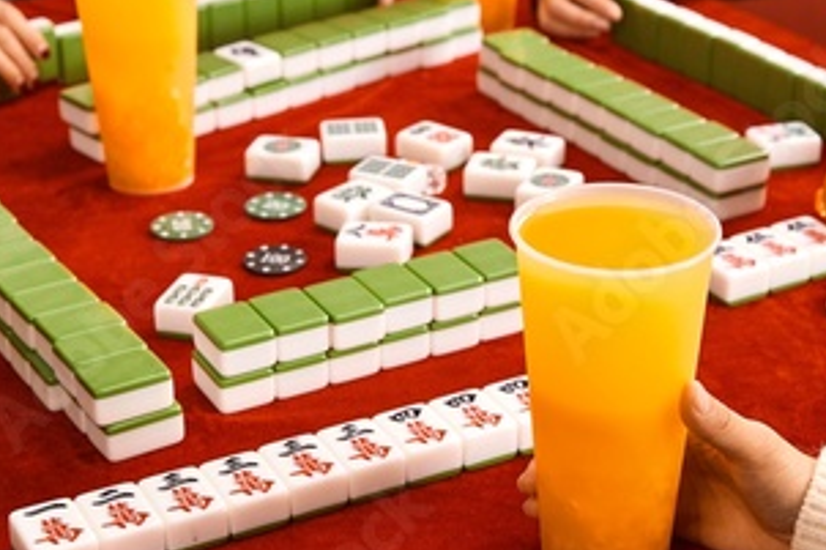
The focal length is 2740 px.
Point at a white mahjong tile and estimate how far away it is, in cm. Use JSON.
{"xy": [56, 543], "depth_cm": 107.8}
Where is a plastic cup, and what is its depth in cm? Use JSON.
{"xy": [611, 376], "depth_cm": 102.9}
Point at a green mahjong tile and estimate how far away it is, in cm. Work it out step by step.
Location: (121, 373)
Edges: (77, 378), (165, 368)
Span in pixels = √((165 − 77)² + (378 − 368)²) = 89 px
Physical span ≈ 3.7 cm
Distance = focal length × physical span ÷ span in pixels = 2740 × 3.7 ÷ 89 = 113.9 cm
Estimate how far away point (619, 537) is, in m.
1.06
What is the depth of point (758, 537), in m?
1.09
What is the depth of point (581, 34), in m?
1.63
